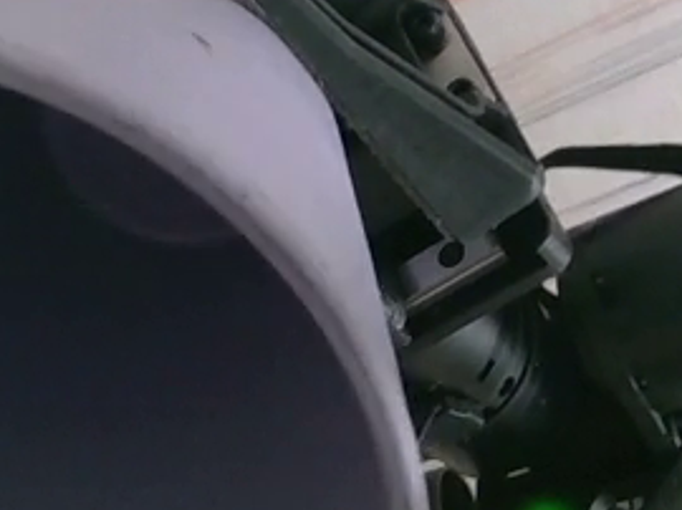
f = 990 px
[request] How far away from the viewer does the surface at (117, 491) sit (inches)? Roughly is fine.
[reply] 6 in.
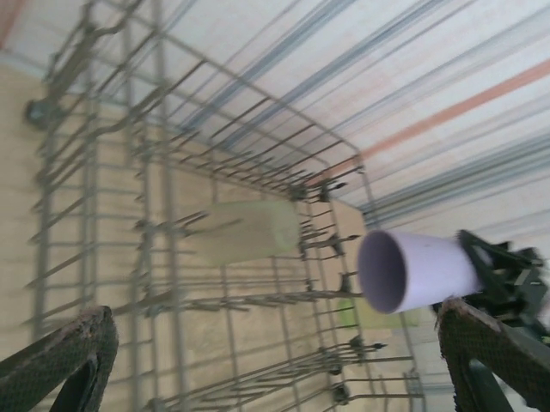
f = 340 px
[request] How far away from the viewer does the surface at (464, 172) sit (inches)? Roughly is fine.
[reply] 33 in.
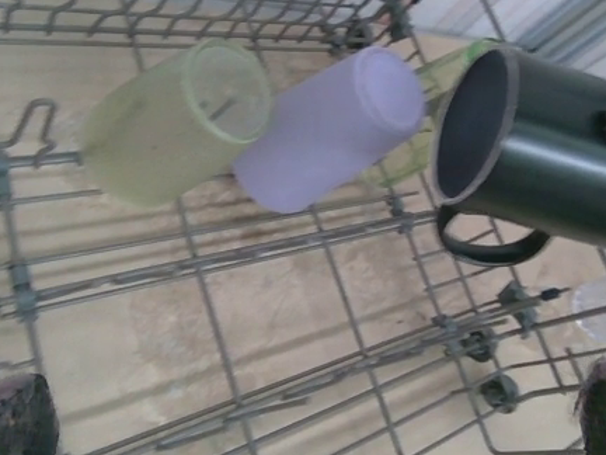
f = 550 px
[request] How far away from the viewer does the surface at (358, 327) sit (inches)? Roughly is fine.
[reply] 18 in.
